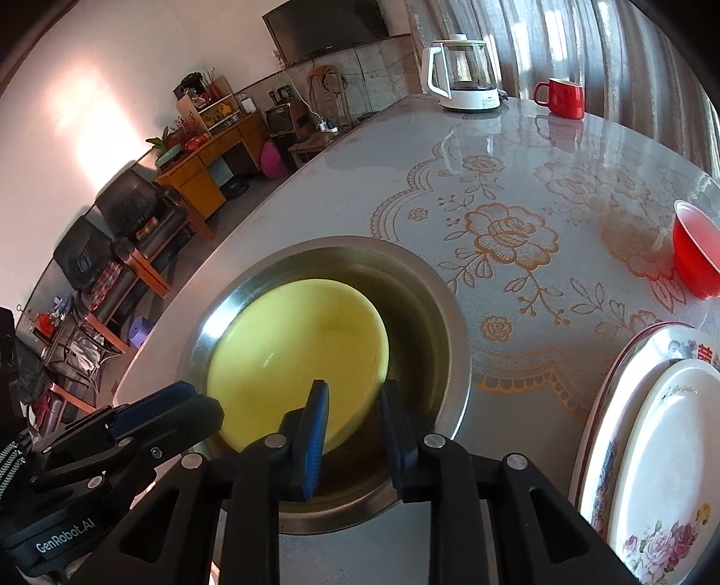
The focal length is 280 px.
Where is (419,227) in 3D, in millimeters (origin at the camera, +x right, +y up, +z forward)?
(61, 82, 244)

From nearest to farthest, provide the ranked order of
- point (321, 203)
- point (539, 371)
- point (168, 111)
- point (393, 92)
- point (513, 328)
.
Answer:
point (539, 371)
point (513, 328)
point (321, 203)
point (393, 92)
point (168, 111)

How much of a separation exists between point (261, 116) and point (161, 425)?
3011 mm

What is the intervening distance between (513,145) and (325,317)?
37.7 centimetres

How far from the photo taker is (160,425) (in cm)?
8.6

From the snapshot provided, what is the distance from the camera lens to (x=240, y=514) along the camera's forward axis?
4.8 cm

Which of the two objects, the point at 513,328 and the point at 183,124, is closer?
the point at 513,328

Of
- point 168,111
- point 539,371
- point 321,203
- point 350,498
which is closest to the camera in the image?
point 350,498

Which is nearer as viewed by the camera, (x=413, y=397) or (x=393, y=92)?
(x=413, y=397)

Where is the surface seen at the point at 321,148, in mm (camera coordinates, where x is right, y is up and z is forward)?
(-227, 1177, 1695)

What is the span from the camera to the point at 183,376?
15.0 centimetres

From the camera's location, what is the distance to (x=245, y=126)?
2.098 m

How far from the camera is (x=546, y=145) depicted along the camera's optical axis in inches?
11.21

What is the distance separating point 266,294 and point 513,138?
423mm

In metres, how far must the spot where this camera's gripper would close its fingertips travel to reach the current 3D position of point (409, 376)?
0.029

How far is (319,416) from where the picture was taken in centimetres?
9.3

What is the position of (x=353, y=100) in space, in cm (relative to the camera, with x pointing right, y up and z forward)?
(-0.5, 166.8, 167.6)

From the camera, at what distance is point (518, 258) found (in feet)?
0.631

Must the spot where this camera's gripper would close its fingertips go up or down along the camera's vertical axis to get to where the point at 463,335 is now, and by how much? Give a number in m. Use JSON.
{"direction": "up", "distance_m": 0.027}

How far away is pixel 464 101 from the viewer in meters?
0.388

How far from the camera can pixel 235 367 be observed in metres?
0.170

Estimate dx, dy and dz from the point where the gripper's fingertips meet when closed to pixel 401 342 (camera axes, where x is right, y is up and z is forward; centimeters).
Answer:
(2.5, 2.1, 2.1)

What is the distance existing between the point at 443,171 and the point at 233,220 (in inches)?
92.91

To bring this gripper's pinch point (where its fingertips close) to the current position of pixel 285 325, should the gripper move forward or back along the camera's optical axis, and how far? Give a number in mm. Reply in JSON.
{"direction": "forward", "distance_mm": 53}

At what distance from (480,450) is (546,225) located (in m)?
0.206

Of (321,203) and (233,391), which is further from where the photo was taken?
(321,203)

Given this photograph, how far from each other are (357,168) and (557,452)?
1.291 feet
